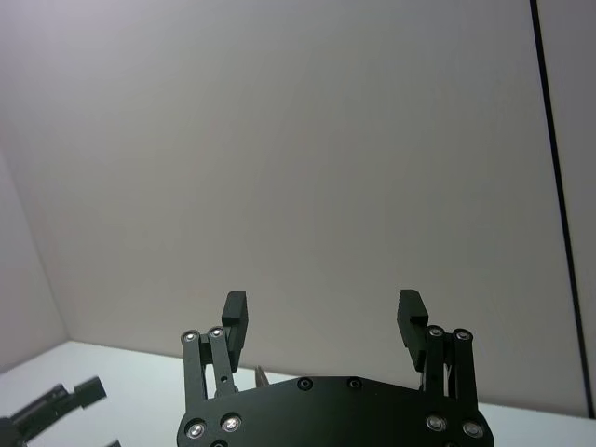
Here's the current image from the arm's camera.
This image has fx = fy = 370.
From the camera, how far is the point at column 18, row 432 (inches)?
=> approximately 10 in
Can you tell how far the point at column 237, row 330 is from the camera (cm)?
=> approximately 16 cm
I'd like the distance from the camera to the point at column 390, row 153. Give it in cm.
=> approximately 35 cm
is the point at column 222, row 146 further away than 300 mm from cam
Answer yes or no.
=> yes
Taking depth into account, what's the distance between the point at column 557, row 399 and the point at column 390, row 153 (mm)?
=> approximately 271 mm
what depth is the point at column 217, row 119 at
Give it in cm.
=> approximately 45 cm
